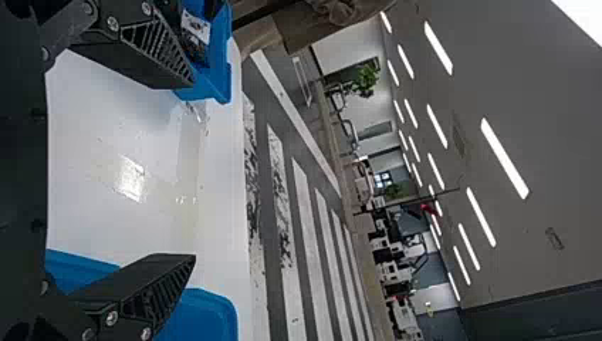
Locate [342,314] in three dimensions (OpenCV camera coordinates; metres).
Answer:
(0.489, 1.923, 4.052)

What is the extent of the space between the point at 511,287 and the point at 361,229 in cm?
302.2

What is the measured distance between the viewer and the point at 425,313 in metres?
11.68

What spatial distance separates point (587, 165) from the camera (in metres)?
2.67

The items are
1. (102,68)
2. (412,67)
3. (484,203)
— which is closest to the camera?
(102,68)

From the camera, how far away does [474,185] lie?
6020 millimetres

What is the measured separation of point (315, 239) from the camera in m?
3.95

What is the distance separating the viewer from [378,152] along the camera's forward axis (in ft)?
35.13

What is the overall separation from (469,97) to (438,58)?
4.424 feet

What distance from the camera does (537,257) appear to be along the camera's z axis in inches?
164.98

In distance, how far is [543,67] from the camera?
2852 millimetres

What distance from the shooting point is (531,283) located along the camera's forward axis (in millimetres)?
4624

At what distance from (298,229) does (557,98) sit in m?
2.77

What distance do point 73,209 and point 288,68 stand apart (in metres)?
5.88

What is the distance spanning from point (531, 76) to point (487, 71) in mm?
1014

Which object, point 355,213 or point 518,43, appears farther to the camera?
point 355,213

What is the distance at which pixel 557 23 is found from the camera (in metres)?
2.50

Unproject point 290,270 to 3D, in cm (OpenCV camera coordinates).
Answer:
(-14.0, 92.2, 279.3)

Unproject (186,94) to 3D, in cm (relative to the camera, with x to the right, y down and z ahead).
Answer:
(-19.5, -12.2, 50.4)

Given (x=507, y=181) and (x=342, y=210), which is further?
(x=342, y=210)

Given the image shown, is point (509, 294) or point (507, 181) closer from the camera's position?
point (507, 181)

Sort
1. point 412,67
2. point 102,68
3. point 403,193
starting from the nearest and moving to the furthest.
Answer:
point 102,68, point 412,67, point 403,193

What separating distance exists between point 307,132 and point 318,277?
2.82m
